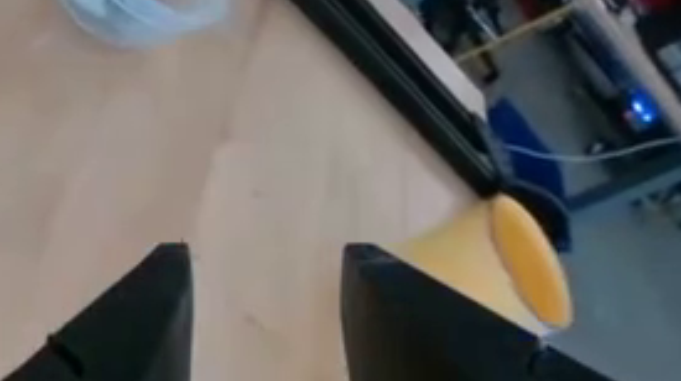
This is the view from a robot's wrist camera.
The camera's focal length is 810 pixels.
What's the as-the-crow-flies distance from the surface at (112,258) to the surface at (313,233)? ~17.5 cm
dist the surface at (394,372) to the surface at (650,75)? ~254.8 cm
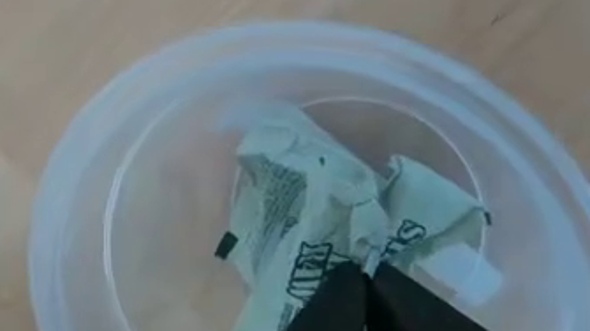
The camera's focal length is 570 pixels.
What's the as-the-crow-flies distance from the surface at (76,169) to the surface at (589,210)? ~13.0 cm
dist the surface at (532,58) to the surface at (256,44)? ~6.2 cm
